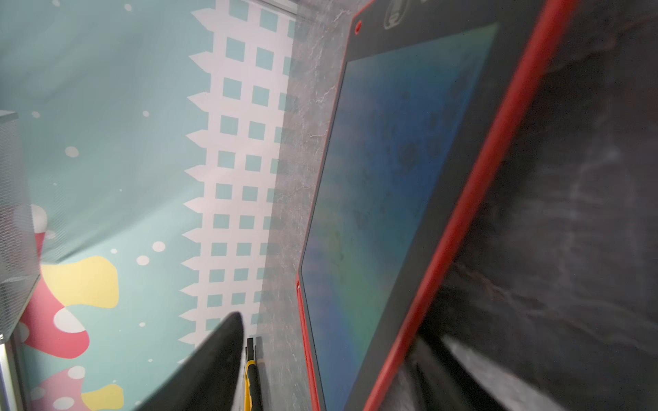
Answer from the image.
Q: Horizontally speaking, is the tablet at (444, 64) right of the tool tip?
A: Yes
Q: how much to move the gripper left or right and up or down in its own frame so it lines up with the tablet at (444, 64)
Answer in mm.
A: Right by 37 mm; up by 91 mm
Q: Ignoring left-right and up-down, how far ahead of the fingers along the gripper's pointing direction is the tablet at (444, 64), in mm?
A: 19 mm
